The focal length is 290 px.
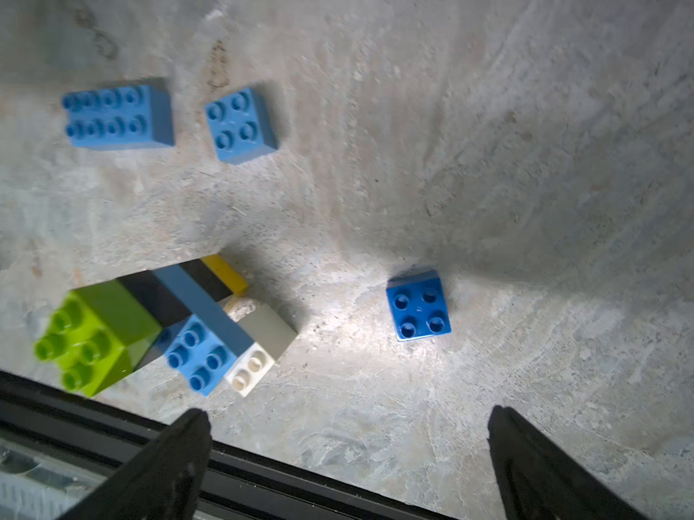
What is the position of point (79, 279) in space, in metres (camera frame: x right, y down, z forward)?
(-0.208, 0.014, 0.225)

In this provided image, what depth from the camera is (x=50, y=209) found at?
0.22 metres

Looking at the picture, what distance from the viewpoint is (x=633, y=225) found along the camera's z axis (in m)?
0.17

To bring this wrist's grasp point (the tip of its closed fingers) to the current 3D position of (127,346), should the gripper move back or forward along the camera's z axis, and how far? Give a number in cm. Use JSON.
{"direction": "forward", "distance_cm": 3.1}

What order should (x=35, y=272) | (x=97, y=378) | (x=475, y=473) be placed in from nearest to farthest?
(x=97, y=378), (x=475, y=473), (x=35, y=272)

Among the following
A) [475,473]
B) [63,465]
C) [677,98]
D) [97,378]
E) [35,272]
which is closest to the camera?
[97,378]

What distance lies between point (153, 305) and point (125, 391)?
0.475ft

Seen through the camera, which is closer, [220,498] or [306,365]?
[306,365]

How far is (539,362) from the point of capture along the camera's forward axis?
0.19 m

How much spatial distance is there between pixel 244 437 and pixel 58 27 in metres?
0.30

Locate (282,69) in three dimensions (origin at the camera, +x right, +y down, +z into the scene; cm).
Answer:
(-4.0, -11.0, 18.0)

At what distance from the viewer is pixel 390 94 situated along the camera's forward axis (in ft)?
0.57

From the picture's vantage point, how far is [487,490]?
0.678ft

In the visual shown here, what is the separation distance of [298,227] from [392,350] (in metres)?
0.10

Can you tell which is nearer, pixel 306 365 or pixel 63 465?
pixel 306 365

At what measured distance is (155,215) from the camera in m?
0.21

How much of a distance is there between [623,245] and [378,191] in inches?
5.67

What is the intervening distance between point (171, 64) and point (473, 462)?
1.055 feet

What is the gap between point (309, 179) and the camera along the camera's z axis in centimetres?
18.8

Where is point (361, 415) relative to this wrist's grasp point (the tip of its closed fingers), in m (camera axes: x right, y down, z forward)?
(0.011, 0.054, 0.115)

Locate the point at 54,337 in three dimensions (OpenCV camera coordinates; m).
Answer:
(-0.131, 0.032, 0.130)

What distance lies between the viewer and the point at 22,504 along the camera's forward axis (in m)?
0.27

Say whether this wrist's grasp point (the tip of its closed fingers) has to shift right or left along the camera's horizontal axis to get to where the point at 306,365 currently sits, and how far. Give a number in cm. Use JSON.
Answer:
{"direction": "left", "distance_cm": 2.8}

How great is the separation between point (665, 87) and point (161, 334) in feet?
0.94

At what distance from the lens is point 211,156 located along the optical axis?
0.639 feet

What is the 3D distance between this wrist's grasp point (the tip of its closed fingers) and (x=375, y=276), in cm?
10.6

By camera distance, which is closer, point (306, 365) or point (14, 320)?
point (306, 365)
